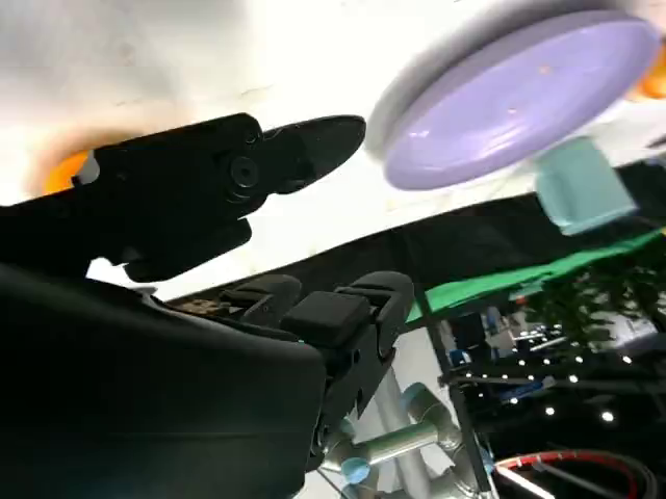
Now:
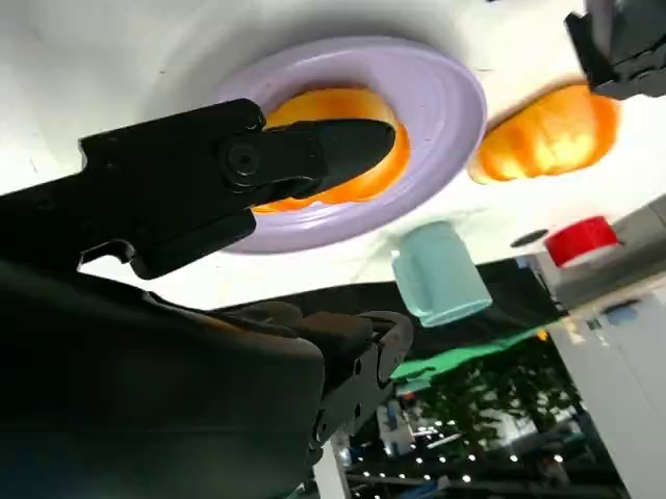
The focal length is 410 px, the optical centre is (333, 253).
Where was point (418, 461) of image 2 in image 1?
[521, 363]
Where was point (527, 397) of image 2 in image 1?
[645, 298]
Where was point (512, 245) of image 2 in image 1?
[646, 147]
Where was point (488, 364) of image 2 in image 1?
[601, 267]
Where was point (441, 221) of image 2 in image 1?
[582, 137]
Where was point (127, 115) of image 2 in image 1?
[368, 102]
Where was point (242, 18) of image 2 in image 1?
[470, 23]
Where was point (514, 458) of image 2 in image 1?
[627, 360]
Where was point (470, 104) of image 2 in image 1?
[644, 44]
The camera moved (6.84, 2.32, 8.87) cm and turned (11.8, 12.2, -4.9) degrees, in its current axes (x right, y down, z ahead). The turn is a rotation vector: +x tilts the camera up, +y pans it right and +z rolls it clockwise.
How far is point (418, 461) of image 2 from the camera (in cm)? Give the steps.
Match in image 1: (521, 363)
Lens distortion: small
With the camera's turn undone = (521, 363) rotated by (-11.8, -12.2, 4.9) degrees = (420, 461)
Shift in x = 420 - 418 = 2 px, too small to triangulate
Depth ≈ 455.0 cm
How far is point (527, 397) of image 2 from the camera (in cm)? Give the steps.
Match in image 1: (645, 298)
Lens distortion: small
With the camera's turn undone = (645, 298) rotated by (-11.8, -12.2, 4.9) degrees = (528, 397)
Shift in x = 528 - 527 = 1 px, too small to triangulate
Depth ≈ 382.2 cm
